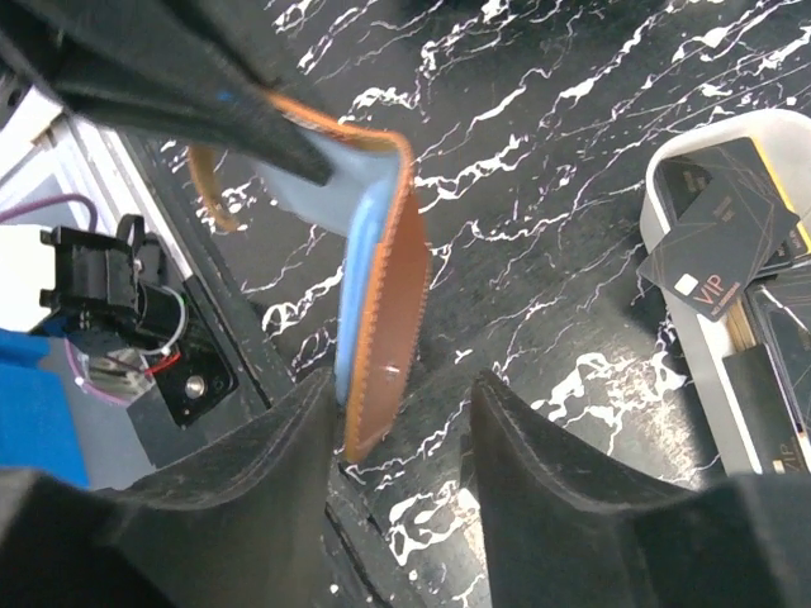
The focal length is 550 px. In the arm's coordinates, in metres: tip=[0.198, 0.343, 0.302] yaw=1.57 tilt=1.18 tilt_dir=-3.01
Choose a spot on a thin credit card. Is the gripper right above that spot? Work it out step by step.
Thin credit card: pixel (705, 262)
Going straight down, the gripper lands at: (515, 438)
Offset right in the image ≈ 0.127 m
Offset up in the image ≈ 0.094 m
Image right, in the arm's axes = (cos(yaw), sin(yaw)) = (cos(1.57), sin(1.57)) = (0.001, 1.000)
Image up, in the arm's axes = (-sin(yaw), cos(yaw)) = (-1.000, 0.001)
Move = offset right × image right + offset up × image up = 0.127 × (0.001, 1.000) + 0.094 × (-1.000, 0.001) = (-0.094, 0.127) m
New position = tip + move = (0.198, 0.343) + (-0.094, 0.127) = (0.104, 0.470) m
Distance to move = √((-0.094)² + 0.127²) = 0.158 m
Lined up (within 0.02 m)? 0.158 ≥ 0.02, so no
